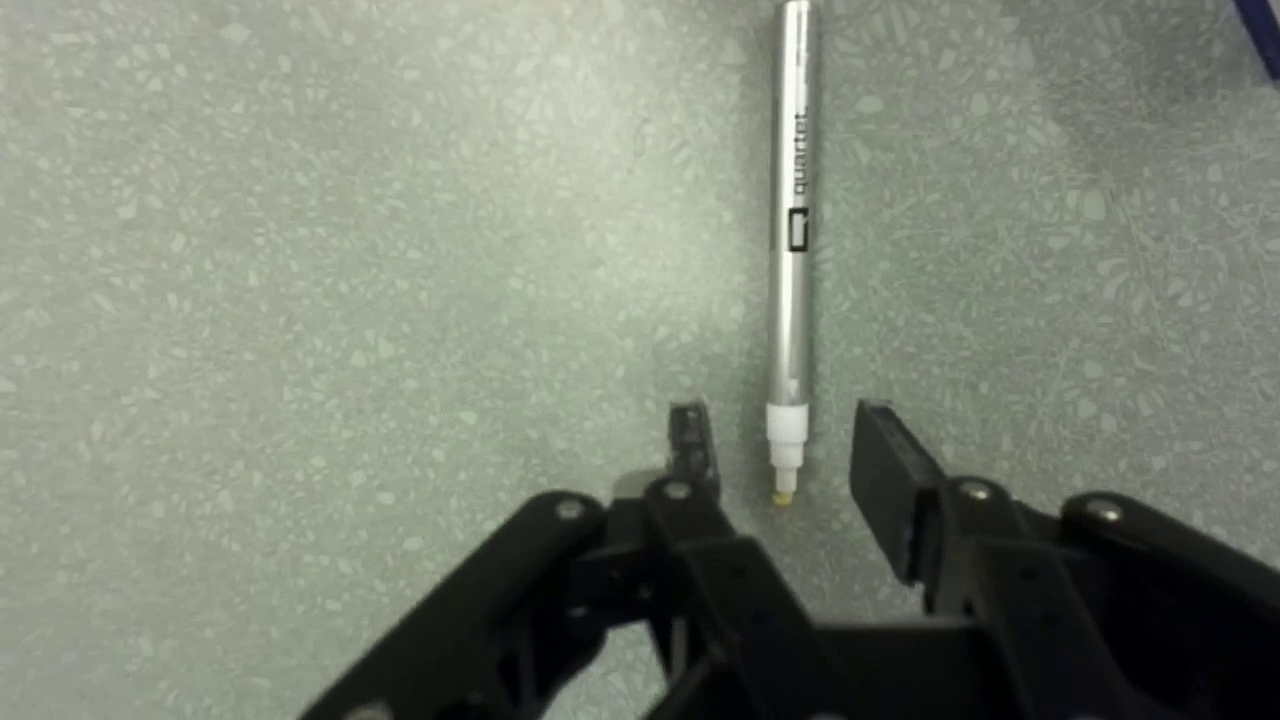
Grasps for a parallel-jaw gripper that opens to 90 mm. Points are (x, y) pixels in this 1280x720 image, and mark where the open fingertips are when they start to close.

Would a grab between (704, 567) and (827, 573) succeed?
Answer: No

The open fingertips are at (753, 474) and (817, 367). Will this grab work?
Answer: No

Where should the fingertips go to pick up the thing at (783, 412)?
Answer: [[713, 396], [865, 368]]

